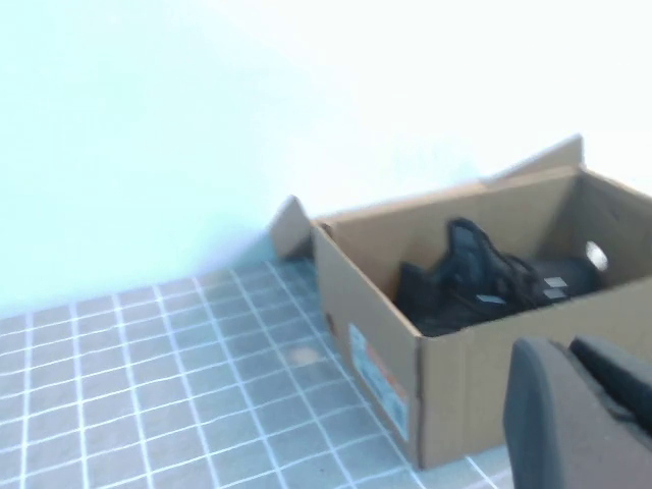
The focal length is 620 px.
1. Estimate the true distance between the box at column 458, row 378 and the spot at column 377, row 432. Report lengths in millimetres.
about 107 millimetres
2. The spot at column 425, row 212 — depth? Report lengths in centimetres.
about 62.9 centimetres
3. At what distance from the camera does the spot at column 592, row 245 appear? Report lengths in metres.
about 0.681 metres
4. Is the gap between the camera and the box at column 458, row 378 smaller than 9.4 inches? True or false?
false
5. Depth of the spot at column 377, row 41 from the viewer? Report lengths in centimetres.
about 71.2 centimetres
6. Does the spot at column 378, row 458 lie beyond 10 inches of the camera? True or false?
true
